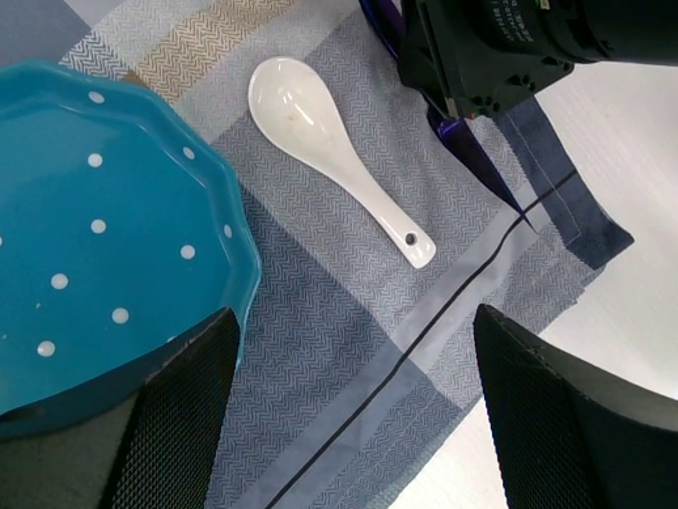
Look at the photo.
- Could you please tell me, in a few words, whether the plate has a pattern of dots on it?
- Yes, it has dots.
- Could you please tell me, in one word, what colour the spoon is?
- White
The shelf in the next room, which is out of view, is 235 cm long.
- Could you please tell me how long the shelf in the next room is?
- The shelf in the next room is 235 cm long.
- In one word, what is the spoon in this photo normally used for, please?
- Eating
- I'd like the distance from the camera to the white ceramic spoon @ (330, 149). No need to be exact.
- 11 inches.
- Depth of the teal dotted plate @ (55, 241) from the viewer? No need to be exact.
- 9 inches.
